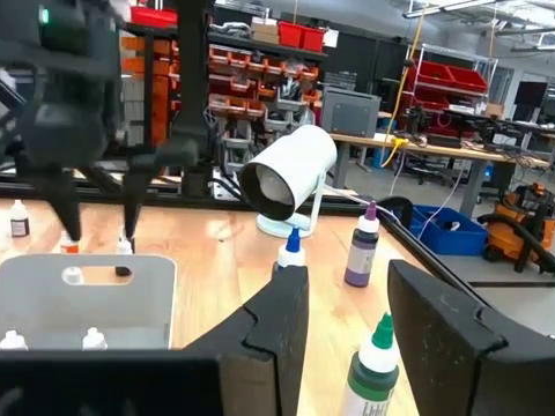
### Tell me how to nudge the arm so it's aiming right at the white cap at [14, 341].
23.4 cm to the left, then 13.4 cm down

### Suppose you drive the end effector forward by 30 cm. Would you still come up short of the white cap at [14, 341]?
no

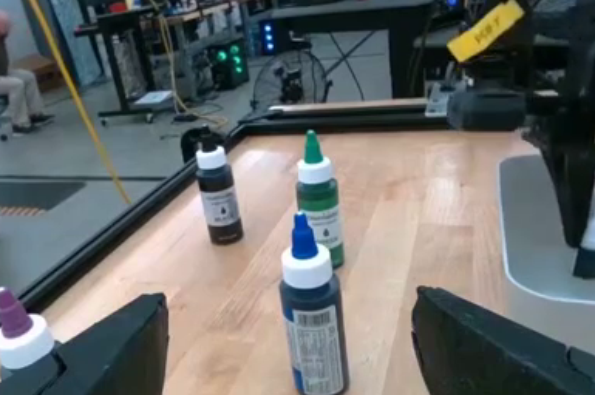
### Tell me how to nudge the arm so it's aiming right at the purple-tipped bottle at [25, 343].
11.9 cm to the left, then 9.1 cm down

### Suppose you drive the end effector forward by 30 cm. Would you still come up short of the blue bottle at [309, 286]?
no

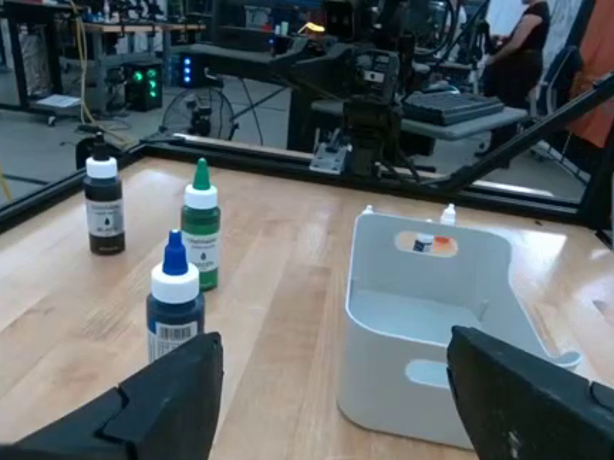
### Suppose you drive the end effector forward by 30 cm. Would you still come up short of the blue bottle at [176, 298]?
no

